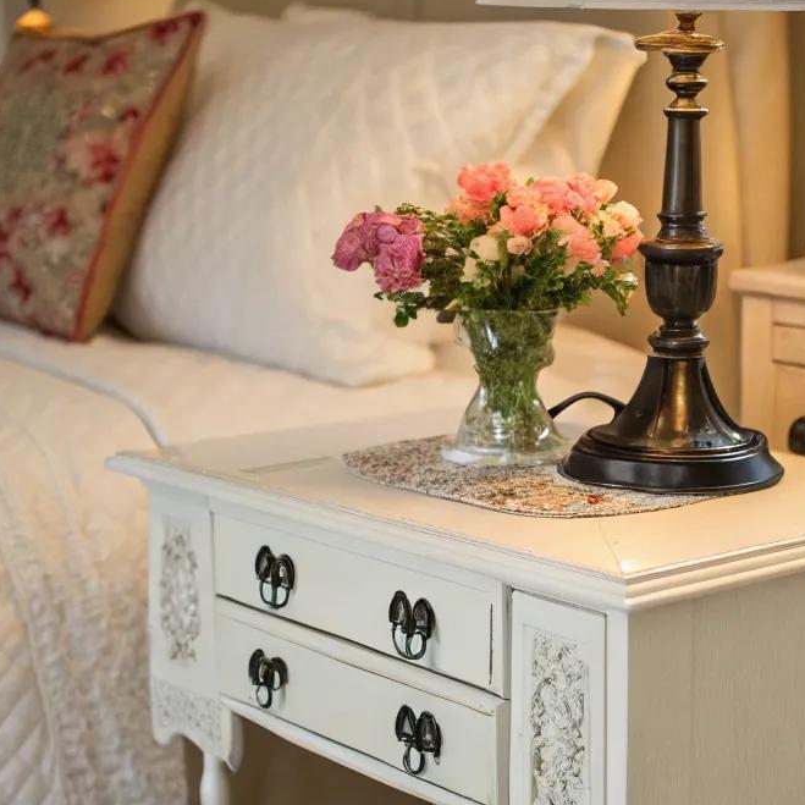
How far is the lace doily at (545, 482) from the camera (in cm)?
169.7
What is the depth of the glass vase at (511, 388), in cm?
178.0
